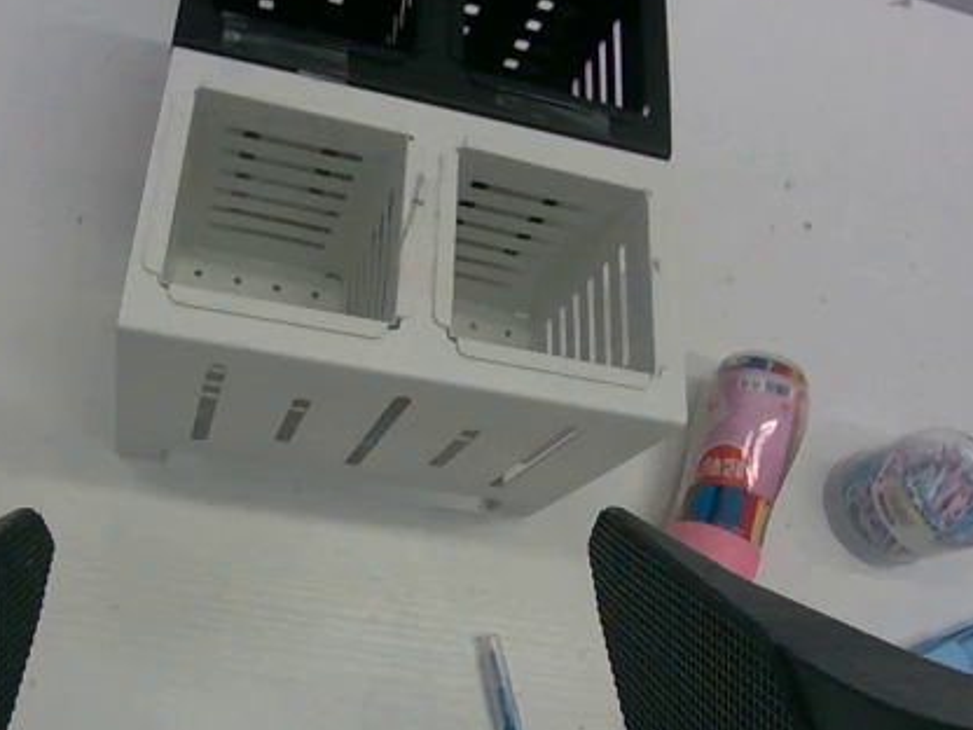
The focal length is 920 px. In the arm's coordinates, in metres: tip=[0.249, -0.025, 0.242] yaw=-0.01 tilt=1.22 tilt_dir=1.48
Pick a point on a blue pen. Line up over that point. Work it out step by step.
Blue pen: pixel (492, 658)
Spot straight below the gripper: (204, 691)
Offset right in the image ≈ 0.123 m
Offset up in the image ≈ 0.015 m
Image right, in the arm's axes = (cos(yaw), sin(yaw)) = (cos(-0.01), sin(-0.01)) = (1.000, -0.010)
Image up, in the arm's axes = (-sin(yaw), cos(yaw)) = (0.010, 1.000)
Move = offset right * image right + offset up * image up = 0.123 * (1.000, -0.010) + 0.015 * (0.010, 1.000) = (0.123, 0.014) m
Target = tip + move = (0.249, -0.025) + (0.123, 0.014) = (0.372, -0.011) m
Length of the move = sqrt(0.123^2 + 0.014^2) = 0.124 m
Lined up to begin with (within 0.02 m)? 0.124 >= 0.02, so no
